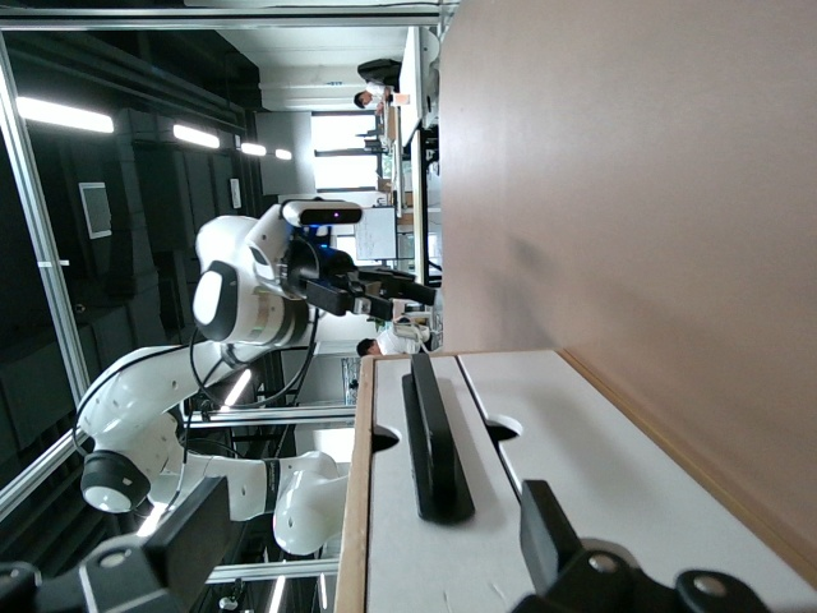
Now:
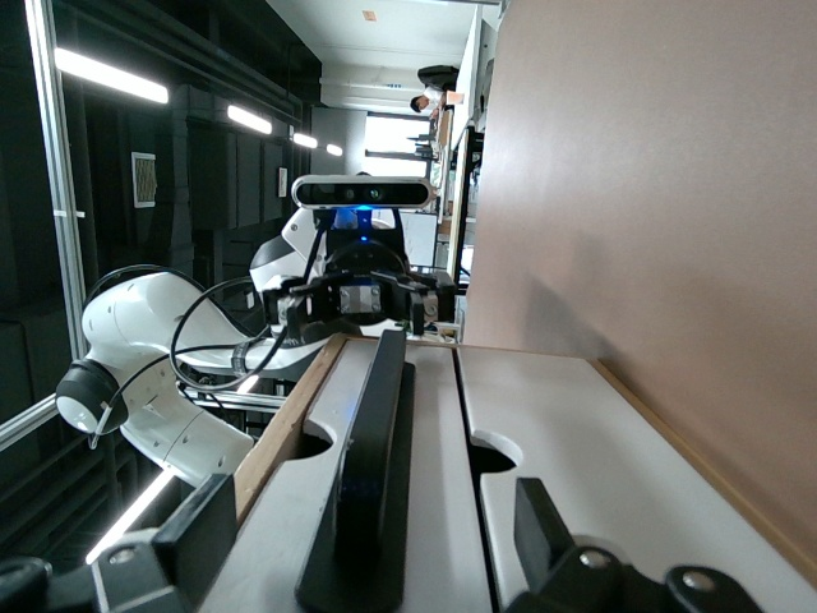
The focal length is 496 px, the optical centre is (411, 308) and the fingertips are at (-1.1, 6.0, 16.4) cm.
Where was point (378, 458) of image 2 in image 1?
[449, 440]
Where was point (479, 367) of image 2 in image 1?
[478, 368]
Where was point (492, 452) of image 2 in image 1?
[502, 428]
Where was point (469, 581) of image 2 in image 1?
[506, 499]
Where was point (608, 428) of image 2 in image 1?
[574, 401]
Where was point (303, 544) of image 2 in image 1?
[410, 495]
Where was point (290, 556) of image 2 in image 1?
[406, 501]
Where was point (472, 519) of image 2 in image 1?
[500, 468]
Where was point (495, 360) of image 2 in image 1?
[488, 361]
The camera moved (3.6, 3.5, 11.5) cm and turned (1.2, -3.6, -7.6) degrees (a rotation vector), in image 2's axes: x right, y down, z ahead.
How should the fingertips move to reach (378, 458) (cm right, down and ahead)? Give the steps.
In image 1: (449, 440)
Lens distortion: small
Without the rotation = (449, 440) rotated by (-1.2, 3.6, 7.6) degrees = (462, 458)
Parallax in x = 462 − 378 = 84 px
Pixels from centre = 462 − 411 = 51 px
Depth = (focal length × move right − pixels from centre × move ahead) / parallax = (496 × 3.6 − 51 × 11.5) / 84 = (1785.6 − 586.5) / 84 = 1199.1 / 84 = 14.3 cm
Right of the camera = (x − centre x) × depth / focal length = (378 − 411) × 14.3 / 496 = -1.0 cm
Down from the camera = (y − centre y) × depth / focal length = (458 − 308) × 14.3 / 496 = 4.3 cm
Offset = (right, down, depth) − fingertips = (-1.0, 4.3, 14.3) − (-1.1, 6.0, 16.4) = (0.1, -1.7, -2.1) cm
If I closed now, would that point be between the fingertips? no
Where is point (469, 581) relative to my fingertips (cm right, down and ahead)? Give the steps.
In image 1: (506, 499)
Lens distortion: small
Without the rotation = (506, 499) rotated by (-1.2, 3.6, 7.6) degrees = (512, 527)
Parallax in y = 527 − 581 = -54 px
Pixels from centre = 527 − 308 = 219 px
Depth = (focal length × move down − pixels from centre × move ahead) / parallax = (496 × 3.5 − 219 × 11.5) / (-54) = (1736 − 2518.5) / (-54) = -782.5 / (-54) = 14.5 cm
Right of the camera = (x − centre x) × depth / focal length = (469 − 411) × 14.5 / 496 = 1.7 cm
Down from the camera = (y − centre y) × depth / focal length = (581 − 308) × 14.5 / 496 = 8.0 cm
Offset = (right, down, depth) − fingertips = (1.7, 8.0, 14.5) − (-1.1, 6.0, 16.4) = (2.8, 2.0, -1.9) cm
If I closed now, would that point be between the fingertips? no
